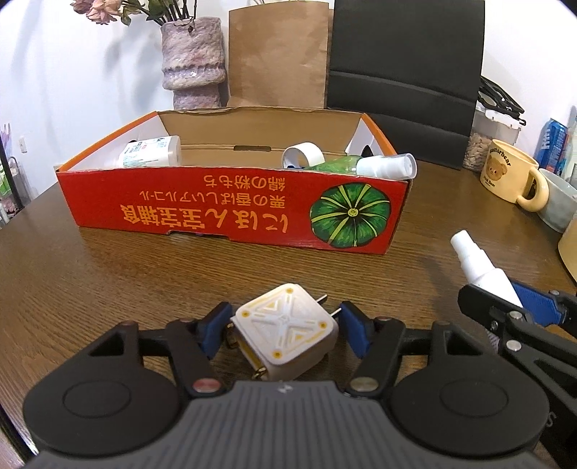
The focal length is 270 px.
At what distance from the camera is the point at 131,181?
0.19m

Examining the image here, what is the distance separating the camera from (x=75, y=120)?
686mm

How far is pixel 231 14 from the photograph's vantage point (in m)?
0.40

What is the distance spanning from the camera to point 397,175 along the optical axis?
169mm

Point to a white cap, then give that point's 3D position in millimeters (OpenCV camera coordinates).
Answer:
(382, 166), at (66, -51, 173)

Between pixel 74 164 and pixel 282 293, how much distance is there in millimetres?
266

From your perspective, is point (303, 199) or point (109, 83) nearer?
point (303, 199)

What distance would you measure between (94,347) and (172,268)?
0.438 feet

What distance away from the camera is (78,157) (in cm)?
22.3

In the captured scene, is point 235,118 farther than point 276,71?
No

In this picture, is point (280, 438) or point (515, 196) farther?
point (515, 196)

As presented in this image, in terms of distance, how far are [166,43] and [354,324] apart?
55.7cm

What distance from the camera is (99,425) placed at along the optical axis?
0.118 feet

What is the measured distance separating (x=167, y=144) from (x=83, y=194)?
10.6 centimetres

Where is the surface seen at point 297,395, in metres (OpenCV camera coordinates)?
(0.003, 0.036, 0.056)

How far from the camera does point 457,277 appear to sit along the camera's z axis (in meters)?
0.20

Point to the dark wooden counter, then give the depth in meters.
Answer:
[119, 274], 0.191 meters

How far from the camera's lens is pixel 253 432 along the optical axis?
0.144ft

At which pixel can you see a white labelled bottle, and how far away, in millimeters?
(152, 152), 244 millimeters

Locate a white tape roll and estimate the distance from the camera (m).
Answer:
[303,155], 0.286 m

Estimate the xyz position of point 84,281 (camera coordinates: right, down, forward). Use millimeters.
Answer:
(-174, 35, 182)
